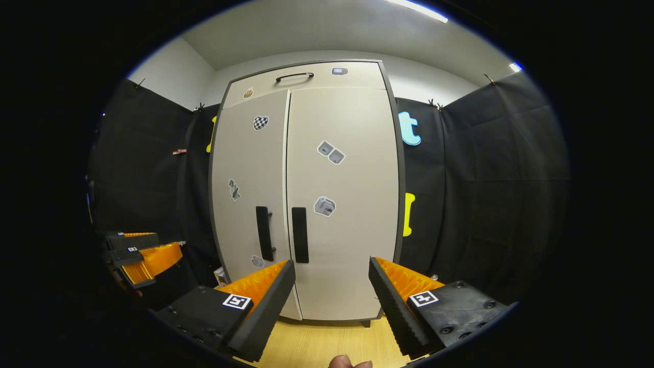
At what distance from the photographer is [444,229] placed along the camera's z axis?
3.027ft

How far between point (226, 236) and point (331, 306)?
368mm

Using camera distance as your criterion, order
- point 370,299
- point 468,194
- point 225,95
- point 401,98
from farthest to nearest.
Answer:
point 401,98, point 468,194, point 225,95, point 370,299

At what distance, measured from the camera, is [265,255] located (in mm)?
339

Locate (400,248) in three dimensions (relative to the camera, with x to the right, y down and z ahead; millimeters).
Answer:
(178, 166, 346)

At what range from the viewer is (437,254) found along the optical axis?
931 millimetres

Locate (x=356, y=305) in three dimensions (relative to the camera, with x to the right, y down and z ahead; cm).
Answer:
(8.0, 37.4, 34.0)

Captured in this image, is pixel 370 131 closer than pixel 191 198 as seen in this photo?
Yes

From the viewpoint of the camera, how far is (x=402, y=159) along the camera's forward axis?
34.9 centimetres

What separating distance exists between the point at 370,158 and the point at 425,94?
1357mm

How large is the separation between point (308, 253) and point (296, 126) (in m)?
0.33

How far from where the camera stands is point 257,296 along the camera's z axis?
0.246ft

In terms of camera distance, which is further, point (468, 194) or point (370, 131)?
point (468, 194)

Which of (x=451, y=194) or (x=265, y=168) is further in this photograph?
(x=451, y=194)

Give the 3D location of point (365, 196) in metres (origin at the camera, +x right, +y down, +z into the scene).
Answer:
(0.082, 0.020, 0.345)

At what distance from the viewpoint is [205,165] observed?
0.88 meters

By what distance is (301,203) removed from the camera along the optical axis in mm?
345

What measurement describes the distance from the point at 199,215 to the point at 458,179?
178.1 centimetres

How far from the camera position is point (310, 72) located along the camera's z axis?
37.2 centimetres

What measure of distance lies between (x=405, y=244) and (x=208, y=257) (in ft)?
4.59

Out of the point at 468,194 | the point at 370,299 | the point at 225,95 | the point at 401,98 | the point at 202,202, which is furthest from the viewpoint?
the point at 401,98

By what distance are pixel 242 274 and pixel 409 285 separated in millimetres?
468

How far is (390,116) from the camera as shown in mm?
350
